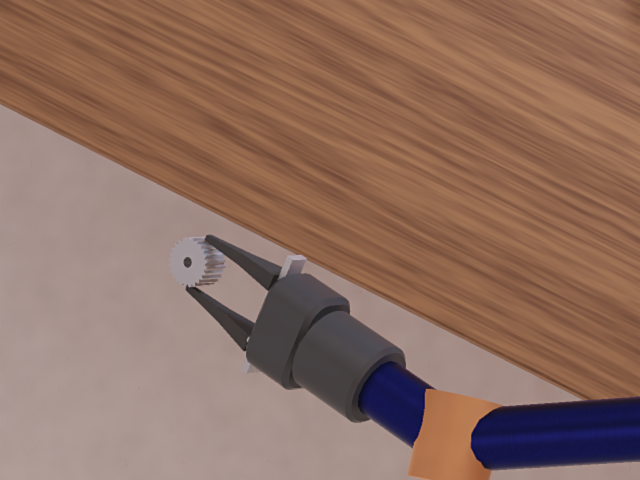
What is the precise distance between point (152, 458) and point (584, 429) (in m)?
1.10

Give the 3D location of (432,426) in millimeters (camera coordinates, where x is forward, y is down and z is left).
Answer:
(1594, 120, -73)

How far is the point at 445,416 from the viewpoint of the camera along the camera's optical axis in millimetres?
1591

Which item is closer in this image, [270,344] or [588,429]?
[588,429]

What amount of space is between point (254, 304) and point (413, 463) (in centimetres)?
102.8

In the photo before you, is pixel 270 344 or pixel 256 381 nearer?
pixel 270 344

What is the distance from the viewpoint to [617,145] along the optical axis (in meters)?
1.99

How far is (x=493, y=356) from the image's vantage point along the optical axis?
2.61m

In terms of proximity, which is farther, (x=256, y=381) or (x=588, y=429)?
(x=256, y=381)

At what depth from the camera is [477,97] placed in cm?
198.9

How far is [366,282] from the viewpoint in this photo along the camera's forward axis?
1972 mm

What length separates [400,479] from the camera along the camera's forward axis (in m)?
2.60

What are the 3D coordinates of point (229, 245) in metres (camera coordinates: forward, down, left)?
(1.722, 0.004, 0.063)

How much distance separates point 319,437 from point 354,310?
139 mm

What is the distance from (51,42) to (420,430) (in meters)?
0.56

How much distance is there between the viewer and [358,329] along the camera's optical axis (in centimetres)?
165.0

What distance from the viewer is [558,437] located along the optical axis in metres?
1.56
